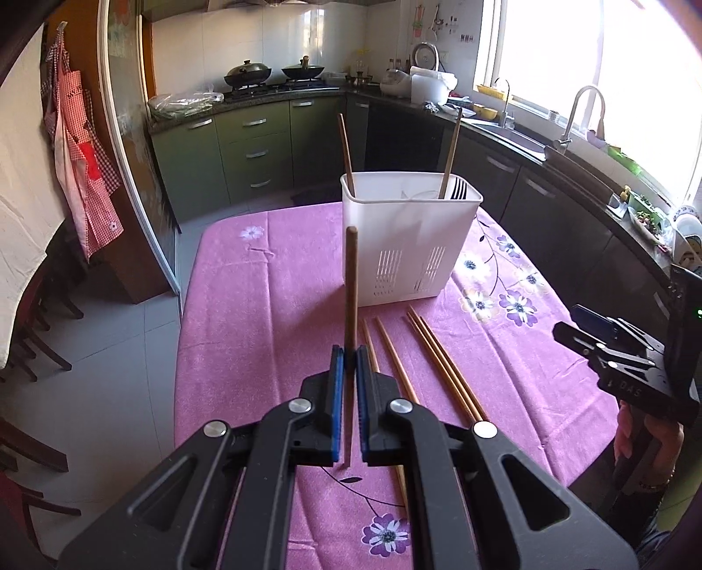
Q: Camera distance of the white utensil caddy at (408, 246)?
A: 27.7 cm.
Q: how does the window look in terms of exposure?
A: it's blown out to almost pure white by the bright daylight.
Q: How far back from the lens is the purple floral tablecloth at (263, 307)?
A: 34.2 cm.
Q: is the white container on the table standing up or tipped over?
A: it's standing upright on the table.
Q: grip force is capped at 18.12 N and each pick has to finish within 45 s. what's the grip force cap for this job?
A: the grip force is capped at 18.12 N.
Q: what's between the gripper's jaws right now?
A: a brown wooden chopstick, held roughly vertical between the two jaws.
